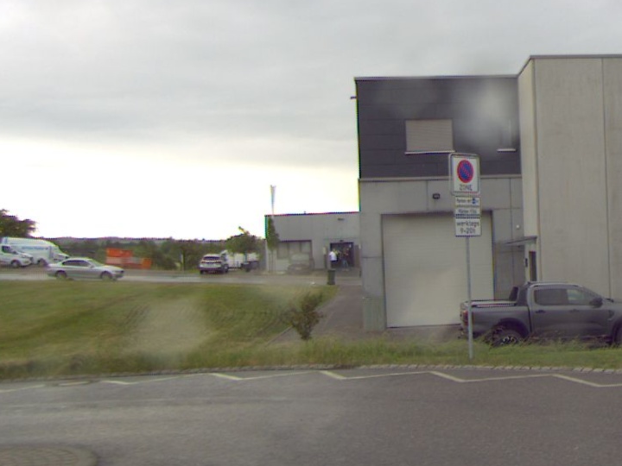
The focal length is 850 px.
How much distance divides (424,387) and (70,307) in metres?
32.7

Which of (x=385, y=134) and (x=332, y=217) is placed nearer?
(x=385, y=134)

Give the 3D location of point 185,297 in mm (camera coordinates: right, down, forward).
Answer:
(-6015, 3098, 45055)

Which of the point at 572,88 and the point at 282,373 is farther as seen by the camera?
the point at 572,88

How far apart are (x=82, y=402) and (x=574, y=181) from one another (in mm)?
19425

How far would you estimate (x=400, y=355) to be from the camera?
14511 mm

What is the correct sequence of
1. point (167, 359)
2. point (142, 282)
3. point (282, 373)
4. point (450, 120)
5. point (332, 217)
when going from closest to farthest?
point (282, 373)
point (167, 359)
point (450, 120)
point (142, 282)
point (332, 217)

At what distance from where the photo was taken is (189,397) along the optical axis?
11095 millimetres

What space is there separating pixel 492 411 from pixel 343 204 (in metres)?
67.7

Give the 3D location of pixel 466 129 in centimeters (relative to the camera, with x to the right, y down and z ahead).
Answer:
(560, -364, 3060)

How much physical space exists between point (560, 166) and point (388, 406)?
19855mm

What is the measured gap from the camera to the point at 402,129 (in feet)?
101

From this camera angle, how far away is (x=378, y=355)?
48.5ft

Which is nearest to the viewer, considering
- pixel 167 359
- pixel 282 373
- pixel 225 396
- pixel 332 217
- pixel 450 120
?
pixel 225 396

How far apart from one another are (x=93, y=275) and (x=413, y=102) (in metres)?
32.8

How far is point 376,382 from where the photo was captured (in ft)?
36.7

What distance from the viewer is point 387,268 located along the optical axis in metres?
31.2

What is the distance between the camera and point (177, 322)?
117ft

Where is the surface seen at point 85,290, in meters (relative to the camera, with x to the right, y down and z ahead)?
(-11.18, 2.89, 47.61)

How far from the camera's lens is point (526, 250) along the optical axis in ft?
95.5

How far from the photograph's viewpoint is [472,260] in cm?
3089

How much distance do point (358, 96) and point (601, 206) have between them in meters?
9.57
